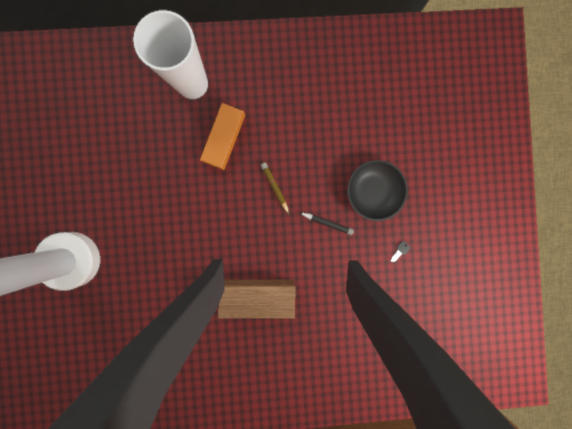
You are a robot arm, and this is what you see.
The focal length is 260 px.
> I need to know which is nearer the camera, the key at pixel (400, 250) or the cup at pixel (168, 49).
the cup
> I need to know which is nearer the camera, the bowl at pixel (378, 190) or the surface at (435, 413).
the surface at (435, 413)
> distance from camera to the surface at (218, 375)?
17 in
